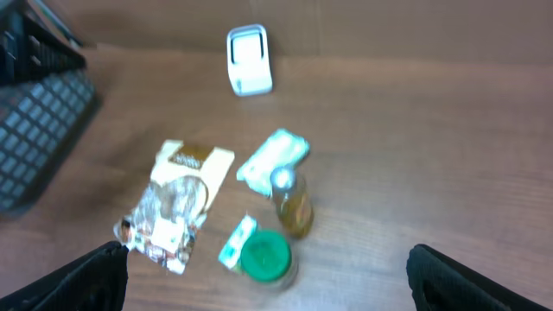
Operator: Distance from the white barcode scanner near (247, 60) to the green-lidded jar near (264, 257)?
[A] 40.9 cm
[B] 73.5 cm
[C] 131.8 cm
Robot: [A]
Operator: Depth estimate for the spot at (143, 224), please.
[A] 28.4 cm
[B] 47.4 cm
Robot: [B]
Operator: Depth estimate for the white barcode scanner near (247, 60), please.
[A] 87.6 cm
[B] 59.5 cm
Robot: [B]
Operator: Tell which is farther away: the green-lidded jar near (264, 257) or the tan snack pouch near (176, 200).
[A] the tan snack pouch
[B] the green-lidded jar
Robot: [A]
Operator: How far into the scene is the spot at (479, 180), counting from the camera?
[A] 43.8 cm
[B] 20.2 cm
Robot: [A]
Operator: Compute the depth of the spot at (289, 289) in camera coordinates.
[A] 41.1 cm
[B] 21.7 cm
Robot: [A]
Operator: I want to know how far the spot at (267, 200) is from the camera.
[A] 49.3 cm
[B] 74.1 cm
[C] 111.5 cm
[D] 167.7 cm
Robot: [A]
